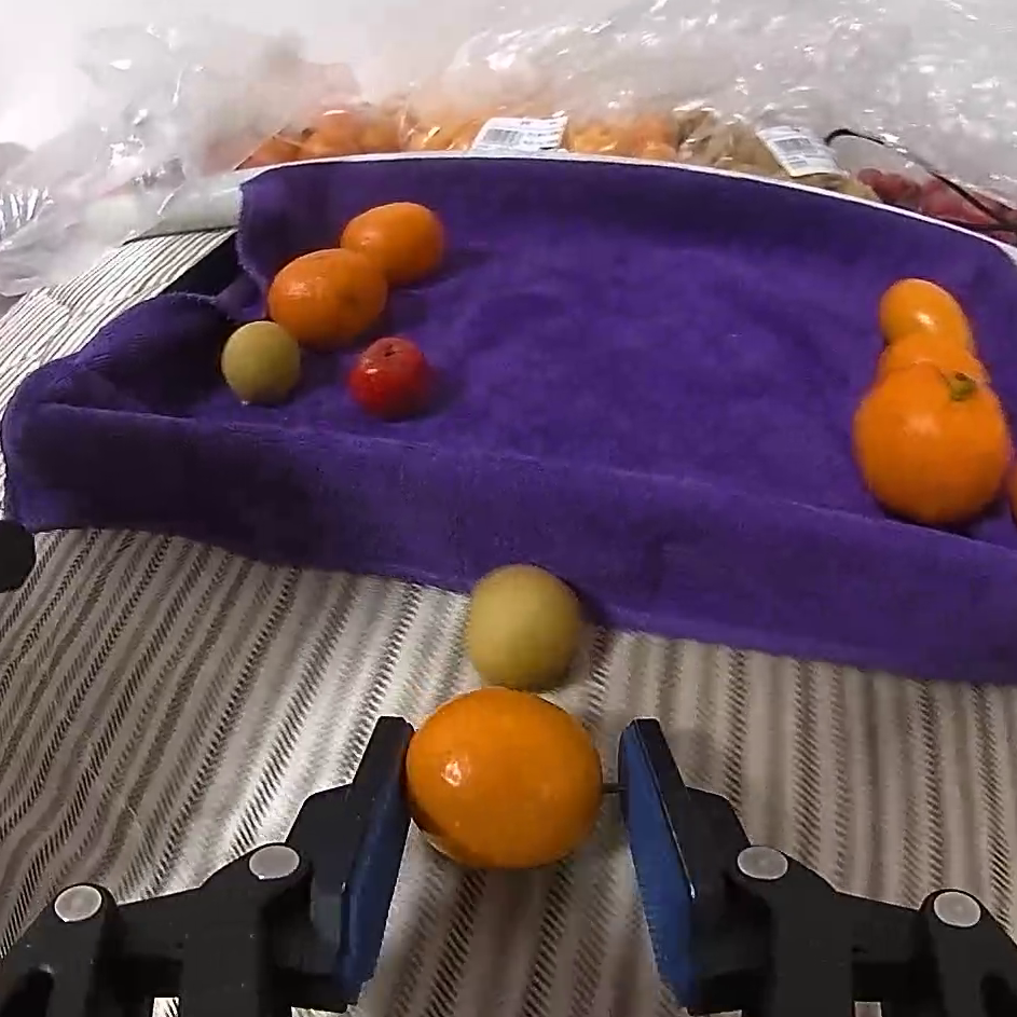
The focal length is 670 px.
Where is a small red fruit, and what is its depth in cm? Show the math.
Location: (389, 376)
Opposite edges: (356, 403), (425, 357)
Apparent size = √((425 − 356)² + (403 − 357)²) = 83 px
Actual size ≈ 2.4 cm
Distance = focal length × actual size ÷ apparent size = 670 × 2.4 ÷ 83 = 19.4 cm
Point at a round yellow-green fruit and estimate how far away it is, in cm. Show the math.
Location: (524, 628)
Opposite edges: (466, 620), (589, 636)
Apparent size = √((589 − 466)² + (636 − 620)²) = 124 px
Actual size ≈ 2.5 cm
Distance = focal length × actual size ÷ apparent size = 670 × 2.5 ÷ 124 = 13.5 cm
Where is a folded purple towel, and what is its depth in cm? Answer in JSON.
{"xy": [646, 353], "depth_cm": 20.9}
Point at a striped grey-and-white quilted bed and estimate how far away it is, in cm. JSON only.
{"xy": [96, 763], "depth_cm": 13.2}
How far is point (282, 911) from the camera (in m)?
0.070
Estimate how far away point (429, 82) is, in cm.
35.2
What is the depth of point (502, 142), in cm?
32.3
